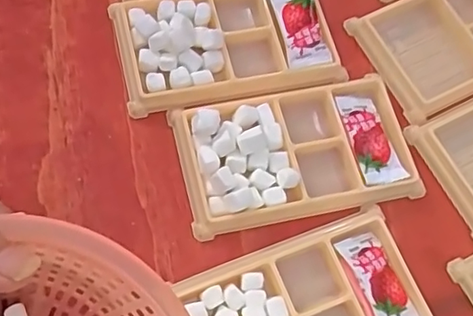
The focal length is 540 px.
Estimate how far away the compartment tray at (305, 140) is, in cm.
31.3
